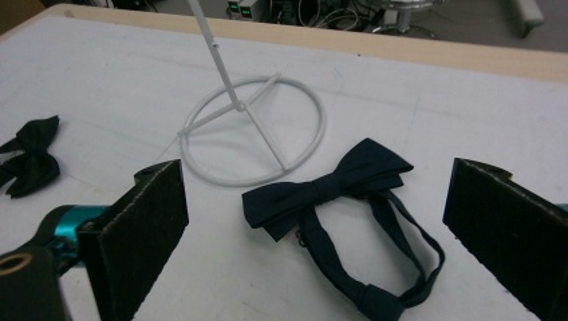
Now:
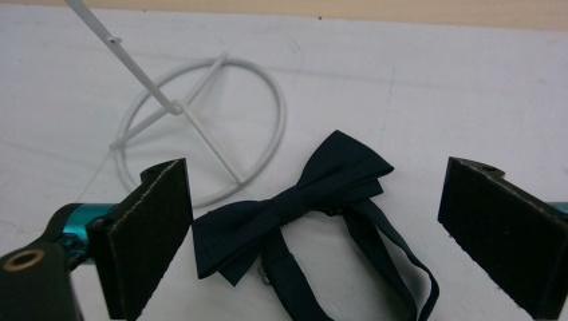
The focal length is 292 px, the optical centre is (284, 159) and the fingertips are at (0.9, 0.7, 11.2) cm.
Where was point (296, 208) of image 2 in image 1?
[330, 189]
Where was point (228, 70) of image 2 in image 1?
[279, 86]
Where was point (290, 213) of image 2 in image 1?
[325, 192]
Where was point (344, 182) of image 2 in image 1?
[372, 173]
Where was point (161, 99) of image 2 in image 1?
[232, 96]
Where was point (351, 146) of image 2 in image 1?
[379, 150]
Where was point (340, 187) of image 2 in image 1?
[369, 177]
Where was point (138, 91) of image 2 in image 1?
[203, 95]
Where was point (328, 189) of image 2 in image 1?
[359, 177]
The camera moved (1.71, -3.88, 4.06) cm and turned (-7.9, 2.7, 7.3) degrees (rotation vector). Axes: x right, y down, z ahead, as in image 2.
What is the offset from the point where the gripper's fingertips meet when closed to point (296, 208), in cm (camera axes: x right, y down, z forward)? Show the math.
Same point in image 1: (330, 189)
Lens distortion: small
Corrected for the turn = (330, 189) rotated by (7.9, -2.7, -7.3) degrees = (317, 144)
Parallax in y = 144 − 208 = -64 px
Pixels from centre = 144 − 159 = -15 px
Depth = (focal length × move down − pixels from centre × move ahead) / parallax = (292 × (-3.88) − (-15) × 4.06) / (-64) = (-1132.96 − (-60.9)) / (-64) = -1072.06 / (-64) = 16.8 cm
Right of the camera = (x − centre x) × depth / focal length = (296 − 284) × 16.8 / 292 = 0.7 cm
Down from the camera = (y − centre y) × depth / focal length = (208 − 159) × 16.8 / 292 = 2.8 cm
Offset = (right, down, depth) − fingertips = (0.7, 2.8, 16.8) − (0.9, 0.7, 11.2) = (-0.2, 2.1, 5.6) cm
Would closing now pinch that exact spot? no
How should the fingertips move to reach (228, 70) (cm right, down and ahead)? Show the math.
Same point in image 1: (279, 86)
Lens distortion: small
Corrected for the turn = (279, 86) rotated by (7.9, -2.7, -7.3) degrees = (252, 43)
Parallax in y = 43 − 70 = -27 px
Pixels from centre = 43 − 159 = -116 px
Depth = (focal length × move down − pixels from centre × move ahead) / parallax = (292 × (-3.88) − (-116) × 4.06) / (-27) = (-1132.96 − (-470.96)) / (-27) = -662 / (-27) = 24.5 cm
Right of the camera = (x − centre x) × depth / focal length = (228 − 284) × 24.5 / 292 = -4.7 cm
Down from the camera = (y − centre y) × depth / focal length = (70 − 159) × 24.5 / 292 = -7.5 cm
Offset = (right, down, depth) − fingertips = (-4.7, -7.5, 24.5) − (0.9, 0.7, 11.2) = (-5.6, -8.2, 13.3) cm
Would closing now pinch that exact spot? no
